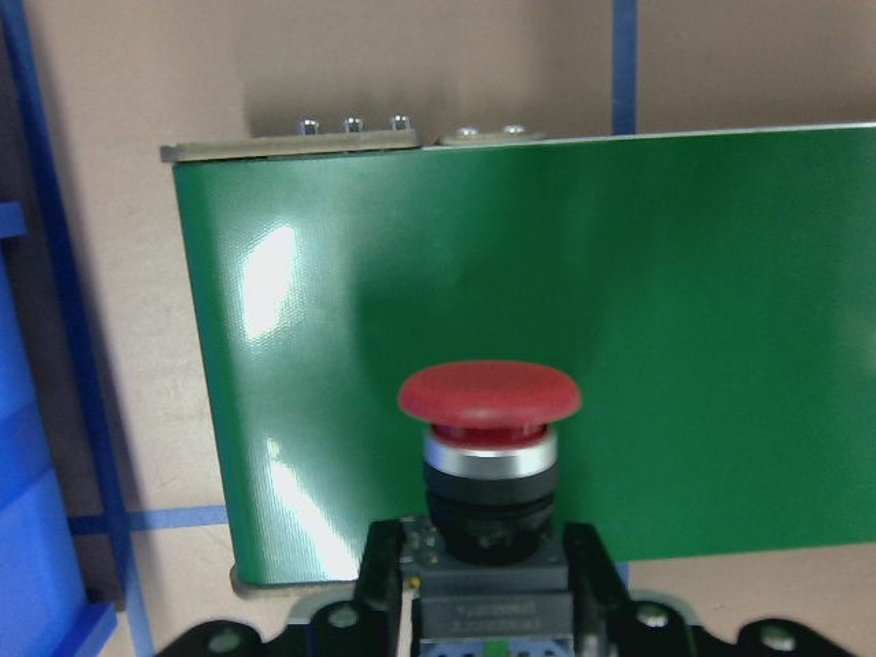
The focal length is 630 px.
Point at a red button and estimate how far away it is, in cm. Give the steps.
Pixel: (472, 393)
Edges: (400, 394), (579, 394)
Apparent span = 579 - 400 = 179 px
Real span ≈ 4.4 cm
Depth = focal length * real span / apparent span = 630 * 4.4 / 179 = 15.5 cm
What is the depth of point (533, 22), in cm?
25.4
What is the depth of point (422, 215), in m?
0.204
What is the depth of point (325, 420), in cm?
21.9
